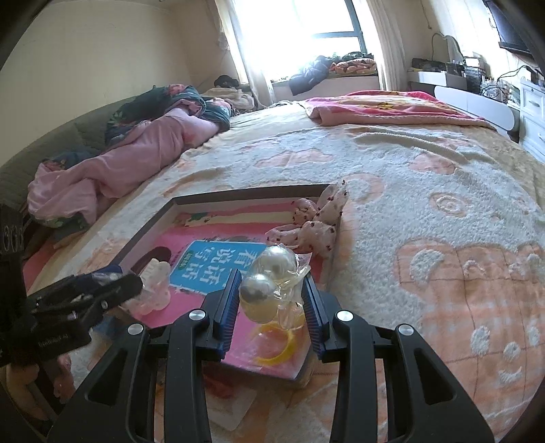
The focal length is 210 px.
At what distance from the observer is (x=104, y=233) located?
450 mm

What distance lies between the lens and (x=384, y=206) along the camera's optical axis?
25.3 centimetres

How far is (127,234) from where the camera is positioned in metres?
0.404

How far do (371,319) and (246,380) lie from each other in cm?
11.1

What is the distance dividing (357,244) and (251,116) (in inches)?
54.53

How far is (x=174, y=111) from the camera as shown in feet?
2.633

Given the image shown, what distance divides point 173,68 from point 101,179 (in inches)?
93.21

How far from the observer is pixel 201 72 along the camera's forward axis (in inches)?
86.71

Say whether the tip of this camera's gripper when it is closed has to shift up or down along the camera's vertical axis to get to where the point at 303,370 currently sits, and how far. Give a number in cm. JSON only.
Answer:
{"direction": "down", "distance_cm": 5.0}

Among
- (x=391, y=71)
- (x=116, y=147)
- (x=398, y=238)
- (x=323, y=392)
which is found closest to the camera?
(x=323, y=392)

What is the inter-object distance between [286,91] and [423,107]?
7.135ft

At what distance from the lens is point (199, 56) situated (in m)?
2.055

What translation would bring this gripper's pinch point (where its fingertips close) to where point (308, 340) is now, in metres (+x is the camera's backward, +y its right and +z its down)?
(-0.002, 0.026, 0.046)

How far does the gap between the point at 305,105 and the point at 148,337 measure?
1.383 metres

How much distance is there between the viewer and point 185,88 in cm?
112.6

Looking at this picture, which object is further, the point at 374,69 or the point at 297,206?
the point at 374,69

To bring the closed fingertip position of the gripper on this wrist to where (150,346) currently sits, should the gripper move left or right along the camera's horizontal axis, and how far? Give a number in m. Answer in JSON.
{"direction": "left", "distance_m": 0.048}

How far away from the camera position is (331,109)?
0.598 metres

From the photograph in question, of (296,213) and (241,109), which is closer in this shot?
(296,213)

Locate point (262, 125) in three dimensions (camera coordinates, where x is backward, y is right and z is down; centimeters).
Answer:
(-92.3, -3.6, -47.2)

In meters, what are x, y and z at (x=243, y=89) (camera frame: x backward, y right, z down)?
(-2.095, -0.315, -1.596)

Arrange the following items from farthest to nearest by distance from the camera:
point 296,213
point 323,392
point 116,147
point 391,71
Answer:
point 391,71 → point 116,147 → point 296,213 → point 323,392

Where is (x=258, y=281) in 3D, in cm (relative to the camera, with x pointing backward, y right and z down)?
(-10.6, -0.6, 3.0)

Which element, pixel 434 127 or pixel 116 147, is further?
pixel 116 147

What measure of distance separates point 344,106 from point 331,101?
1.849 ft

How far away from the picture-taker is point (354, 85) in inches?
80.24

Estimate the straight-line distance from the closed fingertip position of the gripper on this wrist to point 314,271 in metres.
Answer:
0.084
